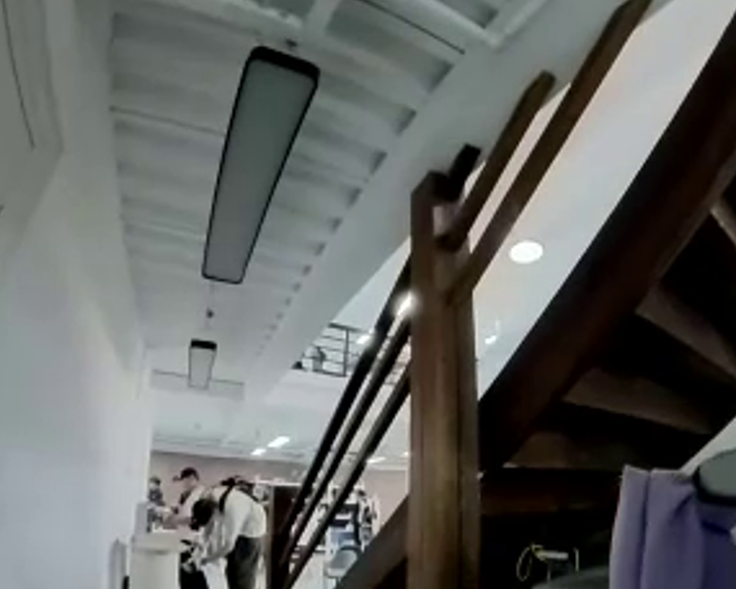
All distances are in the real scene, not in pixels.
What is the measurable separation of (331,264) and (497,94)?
1.309 meters

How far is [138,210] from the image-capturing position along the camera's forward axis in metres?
1.971

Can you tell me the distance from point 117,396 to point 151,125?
1928 mm

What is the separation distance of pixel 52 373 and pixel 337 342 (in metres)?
4.546

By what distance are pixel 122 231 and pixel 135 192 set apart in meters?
0.340

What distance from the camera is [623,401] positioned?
0.996m

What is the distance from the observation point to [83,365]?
1.690 metres

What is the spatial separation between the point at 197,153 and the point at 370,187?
2.506 feet

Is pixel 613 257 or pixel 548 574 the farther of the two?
pixel 548 574

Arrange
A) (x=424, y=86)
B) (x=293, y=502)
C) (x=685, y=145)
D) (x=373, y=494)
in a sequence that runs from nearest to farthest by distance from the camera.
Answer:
(x=685, y=145), (x=424, y=86), (x=293, y=502), (x=373, y=494)

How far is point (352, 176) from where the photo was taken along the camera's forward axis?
1.825 m

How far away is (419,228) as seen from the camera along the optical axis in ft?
4.619

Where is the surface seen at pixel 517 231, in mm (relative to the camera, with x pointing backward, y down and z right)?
(-1192, -209, 455)

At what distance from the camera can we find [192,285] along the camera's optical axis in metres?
2.629

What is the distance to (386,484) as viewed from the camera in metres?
4.727

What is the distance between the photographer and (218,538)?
2792 mm

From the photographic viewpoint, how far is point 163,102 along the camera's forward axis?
1.448 metres

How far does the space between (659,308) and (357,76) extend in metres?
1.222

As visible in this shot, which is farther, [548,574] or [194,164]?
[194,164]

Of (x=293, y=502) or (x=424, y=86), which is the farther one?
(x=293, y=502)

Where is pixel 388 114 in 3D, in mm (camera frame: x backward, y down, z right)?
(-1535, -699, 73)

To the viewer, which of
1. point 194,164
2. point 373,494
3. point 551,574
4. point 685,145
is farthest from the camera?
point 373,494

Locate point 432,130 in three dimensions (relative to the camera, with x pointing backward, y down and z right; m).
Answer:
(-1.394, -0.585, 0.218)
